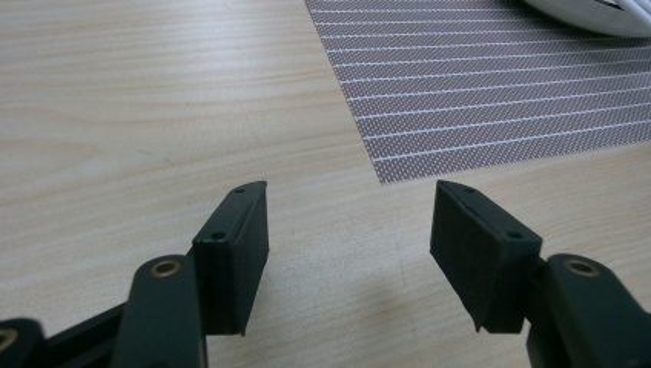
Question: Which one is closer up, point (203, 210) or point (464, 293)?
A. point (464, 293)
B. point (203, 210)
Answer: A

Question: What distance is there between point (381, 54) and point (203, 210)?
A. 13.4 centimetres
B. 25.9 centimetres
C. 7.0 centimetres
Answer: A

Question: What depth would a depth sensor at the camera report for point (381, 54)?
A. 10.6 centimetres
B. 5.9 centimetres
C. 35.1 centimetres
D. 19.3 centimetres
Answer: D

Question: Checking: how far is point (42, 80) from my camera right now?
A. 6.8 centimetres
B. 1.5 centimetres
C. 3.2 centimetres
D. 14.8 centimetres
Answer: D

Question: If I'm looking through this camera, how far away is point (324, 60)?
A. 18.3 centimetres
B. 30.0 centimetres
Answer: A

Question: How far are point (464, 293) and point (403, 23) from each other?
A. 9.3 centimetres
B. 18.6 centimetres
C. 4.6 centimetres
D. 37.2 centimetres
Answer: B

